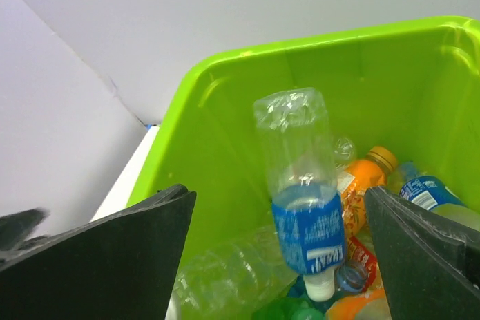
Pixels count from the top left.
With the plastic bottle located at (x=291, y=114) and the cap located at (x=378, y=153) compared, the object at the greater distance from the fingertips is the cap.
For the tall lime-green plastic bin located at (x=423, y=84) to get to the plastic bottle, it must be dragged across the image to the left.
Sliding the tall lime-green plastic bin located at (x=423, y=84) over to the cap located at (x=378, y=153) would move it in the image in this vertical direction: down.
